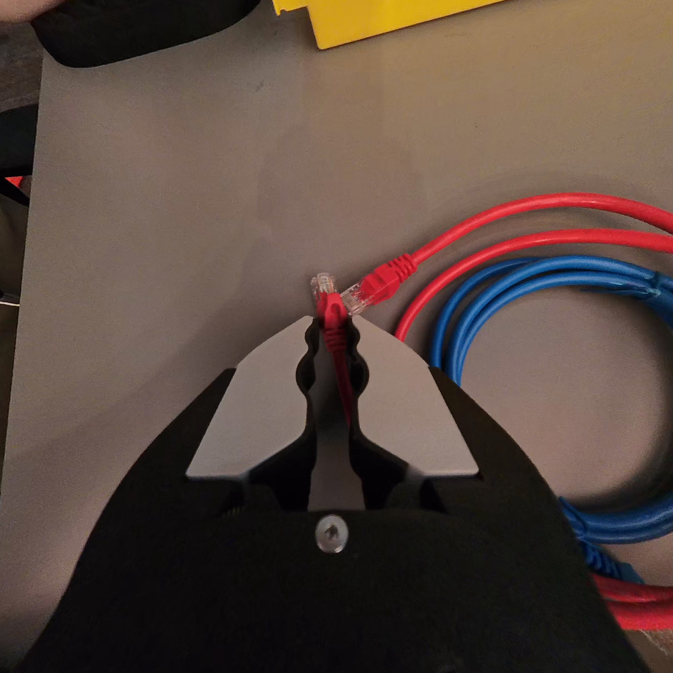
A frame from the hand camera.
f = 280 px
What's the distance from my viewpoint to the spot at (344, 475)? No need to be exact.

Roughly 0.13 m from the viewpoint.

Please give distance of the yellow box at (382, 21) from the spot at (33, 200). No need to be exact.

About 0.26 m, straight-line.

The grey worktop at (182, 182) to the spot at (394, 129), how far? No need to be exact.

roughly 0.14 m

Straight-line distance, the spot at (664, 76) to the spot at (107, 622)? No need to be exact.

~0.29 m

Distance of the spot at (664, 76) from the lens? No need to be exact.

That's 0.14 m.

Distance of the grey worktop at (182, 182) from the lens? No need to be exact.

Somewhere near 0.18 m.

